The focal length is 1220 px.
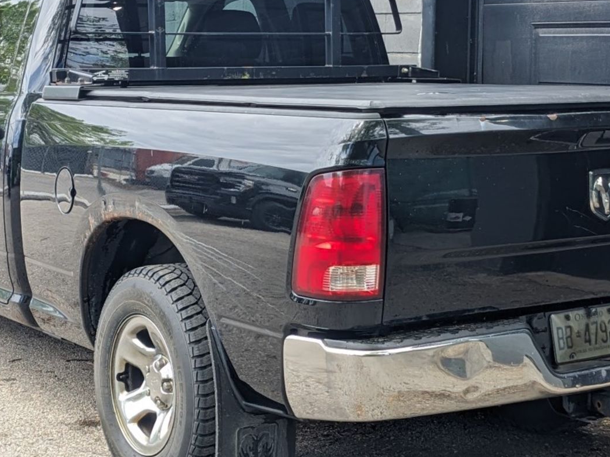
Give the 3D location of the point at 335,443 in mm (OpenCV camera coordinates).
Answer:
(122, 848, 4817)

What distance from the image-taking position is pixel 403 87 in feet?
15.8

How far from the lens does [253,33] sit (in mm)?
5343

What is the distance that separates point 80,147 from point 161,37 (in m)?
0.74

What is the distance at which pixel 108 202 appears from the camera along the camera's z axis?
4226 mm

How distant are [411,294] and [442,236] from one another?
0.59 feet

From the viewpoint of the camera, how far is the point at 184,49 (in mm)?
5184

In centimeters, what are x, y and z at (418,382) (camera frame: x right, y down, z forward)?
(31, 42, 332)

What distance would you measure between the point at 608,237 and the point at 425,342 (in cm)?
73

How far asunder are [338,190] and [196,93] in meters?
0.98

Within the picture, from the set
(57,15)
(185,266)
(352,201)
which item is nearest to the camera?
(352,201)

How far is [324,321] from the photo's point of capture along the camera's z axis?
3.34 m

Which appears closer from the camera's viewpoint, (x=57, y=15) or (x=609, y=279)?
(x=609, y=279)

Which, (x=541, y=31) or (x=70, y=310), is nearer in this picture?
(x=70, y=310)

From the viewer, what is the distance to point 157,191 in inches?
156

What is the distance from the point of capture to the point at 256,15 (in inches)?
213

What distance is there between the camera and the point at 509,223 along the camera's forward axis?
136 inches

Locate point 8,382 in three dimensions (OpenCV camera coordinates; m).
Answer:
(-1.37, 0.71, 5.67)

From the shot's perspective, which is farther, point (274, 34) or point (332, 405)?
point (274, 34)

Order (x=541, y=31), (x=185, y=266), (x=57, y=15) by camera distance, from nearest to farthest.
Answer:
(x=185, y=266)
(x=57, y=15)
(x=541, y=31)

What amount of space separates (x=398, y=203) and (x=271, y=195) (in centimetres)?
39

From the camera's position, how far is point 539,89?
4.18 meters

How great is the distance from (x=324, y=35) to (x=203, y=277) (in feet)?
7.02
